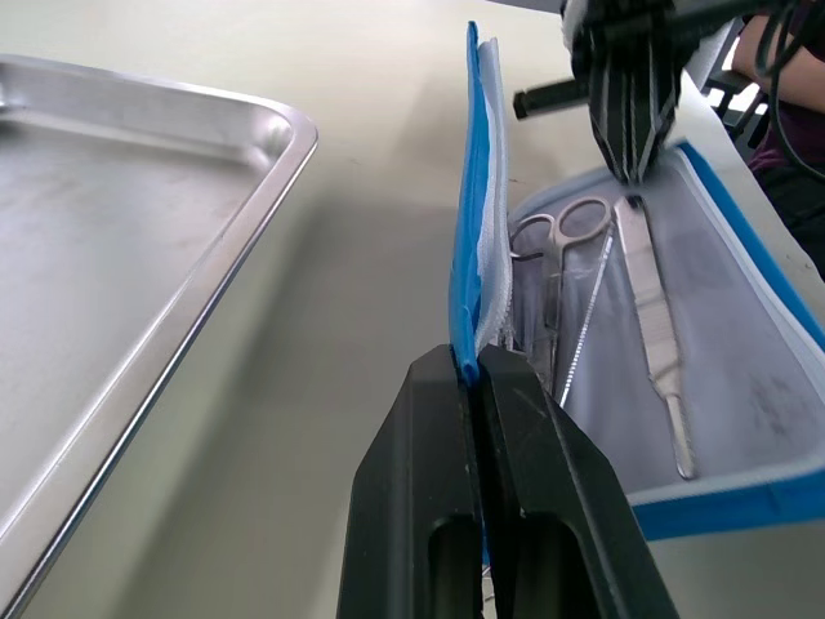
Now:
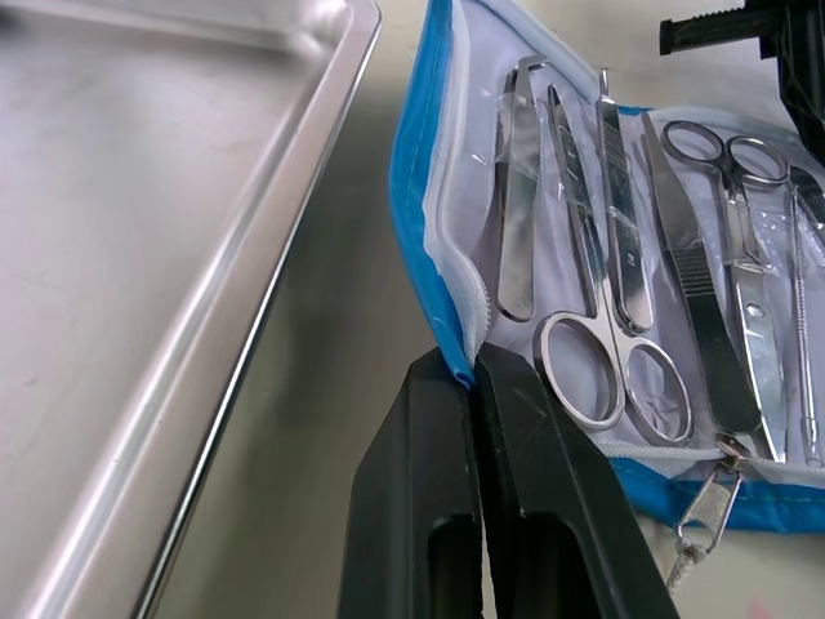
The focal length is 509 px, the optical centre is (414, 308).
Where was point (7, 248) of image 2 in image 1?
out of view
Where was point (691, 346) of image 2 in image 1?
hidden
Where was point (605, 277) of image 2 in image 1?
hidden
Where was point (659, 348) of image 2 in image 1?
hidden
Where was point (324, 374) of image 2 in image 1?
[229, 427]
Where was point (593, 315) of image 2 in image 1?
hidden
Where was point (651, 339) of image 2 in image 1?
hidden
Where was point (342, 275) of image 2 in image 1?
[259, 346]
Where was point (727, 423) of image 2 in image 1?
hidden
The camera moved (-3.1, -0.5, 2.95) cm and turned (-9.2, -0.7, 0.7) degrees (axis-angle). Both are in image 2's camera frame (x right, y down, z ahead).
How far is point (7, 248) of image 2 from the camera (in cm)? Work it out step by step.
Match in image 1: out of view, so can't triangulate
Depth by eye: about 13.7 cm
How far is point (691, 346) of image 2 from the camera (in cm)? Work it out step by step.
Match in image 1: hidden, so can't triangulate
Depth by eye: about 12.1 cm
